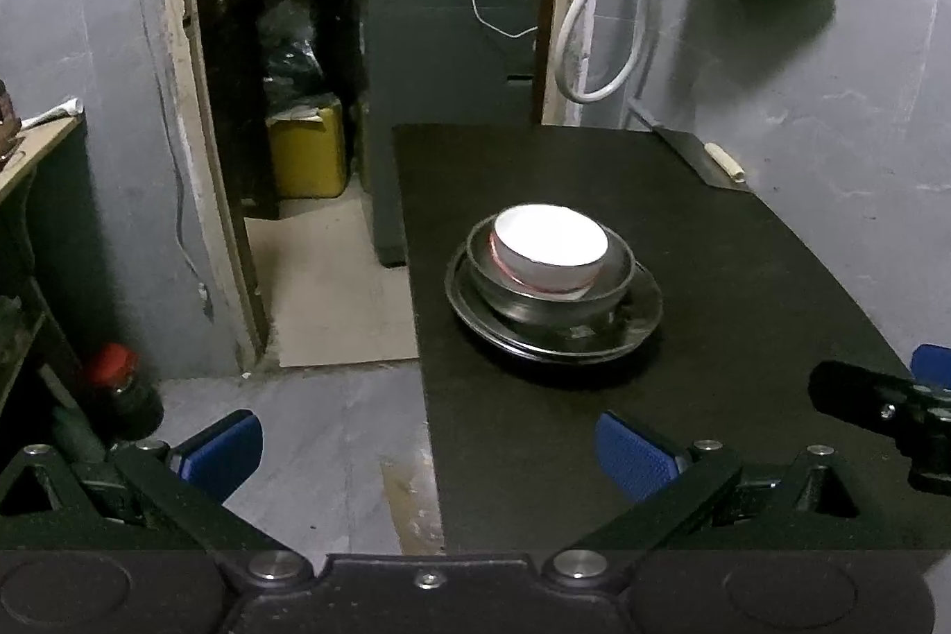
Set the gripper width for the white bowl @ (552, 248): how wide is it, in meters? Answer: Approximately 0.083m.
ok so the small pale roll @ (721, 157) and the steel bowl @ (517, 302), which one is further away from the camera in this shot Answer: The small pale roll is more distant.
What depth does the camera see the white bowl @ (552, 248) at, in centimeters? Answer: Close to 36.4cm.
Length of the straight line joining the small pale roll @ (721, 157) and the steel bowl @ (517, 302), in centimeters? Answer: Best guess: 51.5cm.
